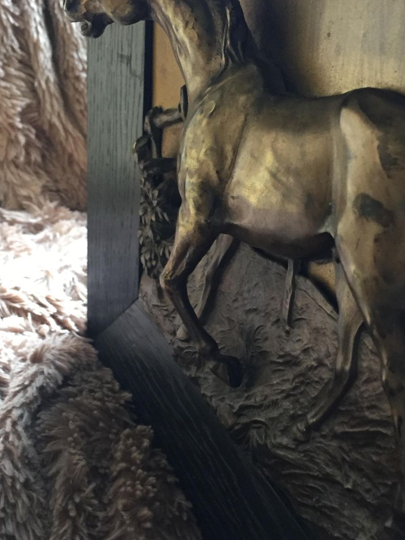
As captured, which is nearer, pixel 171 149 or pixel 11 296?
pixel 171 149

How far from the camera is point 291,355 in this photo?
40 cm

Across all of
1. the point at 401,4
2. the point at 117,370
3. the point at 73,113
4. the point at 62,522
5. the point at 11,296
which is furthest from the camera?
the point at 73,113

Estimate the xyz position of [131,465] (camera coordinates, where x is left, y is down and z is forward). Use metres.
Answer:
(0.05, 0.15, 0.54)

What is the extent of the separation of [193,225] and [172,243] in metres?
0.11

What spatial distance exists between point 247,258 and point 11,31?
0.74 metres

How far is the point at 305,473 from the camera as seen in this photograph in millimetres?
381

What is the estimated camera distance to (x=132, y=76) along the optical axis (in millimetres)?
615

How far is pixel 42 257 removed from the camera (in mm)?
932

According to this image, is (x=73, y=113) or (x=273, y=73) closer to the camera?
(x=273, y=73)

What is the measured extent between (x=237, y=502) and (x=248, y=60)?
27 cm

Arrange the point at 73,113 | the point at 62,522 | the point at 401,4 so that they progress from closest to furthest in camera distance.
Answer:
the point at 401,4
the point at 62,522
the point at 73,113

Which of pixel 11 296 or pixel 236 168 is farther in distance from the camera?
pixel 11 296

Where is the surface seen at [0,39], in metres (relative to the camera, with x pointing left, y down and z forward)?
(0.28, -0.32, 1.04)

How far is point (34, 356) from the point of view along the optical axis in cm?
69

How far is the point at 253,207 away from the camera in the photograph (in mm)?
388

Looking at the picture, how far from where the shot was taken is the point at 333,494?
0.36 meters

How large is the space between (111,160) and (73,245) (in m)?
0.32

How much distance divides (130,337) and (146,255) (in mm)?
99

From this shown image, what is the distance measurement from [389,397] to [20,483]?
1.06 ft

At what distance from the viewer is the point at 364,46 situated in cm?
35

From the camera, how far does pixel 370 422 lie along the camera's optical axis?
34 cm

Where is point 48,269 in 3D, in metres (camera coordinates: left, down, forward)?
(0.18, 0.00, 0.87)
